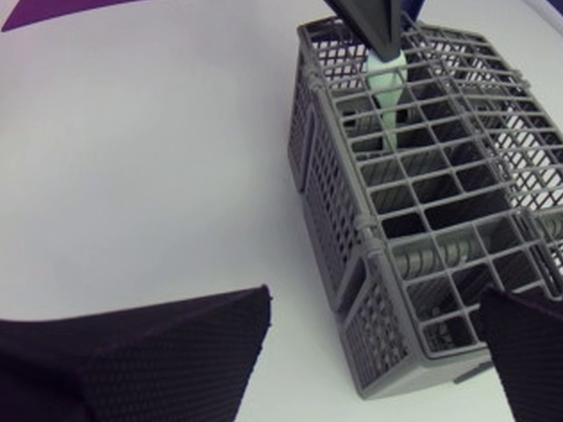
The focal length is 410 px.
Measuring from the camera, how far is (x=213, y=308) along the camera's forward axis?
8.3 centimetres

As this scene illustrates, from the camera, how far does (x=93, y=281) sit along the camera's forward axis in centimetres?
26.8

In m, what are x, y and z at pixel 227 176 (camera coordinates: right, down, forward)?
(-0.044, -0.027, 0.325)

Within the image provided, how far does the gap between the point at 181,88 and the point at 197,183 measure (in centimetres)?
12.1

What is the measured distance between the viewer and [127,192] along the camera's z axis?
0.312 m

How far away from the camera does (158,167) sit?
327 mm

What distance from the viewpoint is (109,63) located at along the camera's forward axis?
40.3cm

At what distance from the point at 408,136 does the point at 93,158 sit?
0.264 m

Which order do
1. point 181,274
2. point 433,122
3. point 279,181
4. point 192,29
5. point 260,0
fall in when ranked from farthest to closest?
point 260,0 > point 192,29 > point 279,181 > point 181,274 > point 433,122

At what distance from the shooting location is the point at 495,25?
52.9 cm

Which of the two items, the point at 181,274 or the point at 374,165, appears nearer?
the point at 374,165

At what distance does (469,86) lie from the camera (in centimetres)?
22.7

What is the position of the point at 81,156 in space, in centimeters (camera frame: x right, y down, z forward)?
(-18.1, -4.5, 32.9)

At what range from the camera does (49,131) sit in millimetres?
344

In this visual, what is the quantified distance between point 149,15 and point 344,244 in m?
0.421

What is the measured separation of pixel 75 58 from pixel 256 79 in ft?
0.738

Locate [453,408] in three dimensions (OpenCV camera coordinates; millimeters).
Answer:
(104, 132, 226)

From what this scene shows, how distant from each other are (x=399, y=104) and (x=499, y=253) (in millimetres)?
102

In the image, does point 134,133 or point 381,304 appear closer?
point 381,304

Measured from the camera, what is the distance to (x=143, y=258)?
0.922ft

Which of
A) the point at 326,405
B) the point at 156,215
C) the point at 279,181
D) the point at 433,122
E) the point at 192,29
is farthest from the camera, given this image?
the point at 192,29

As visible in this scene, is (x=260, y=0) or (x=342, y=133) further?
(x=260, y=0)
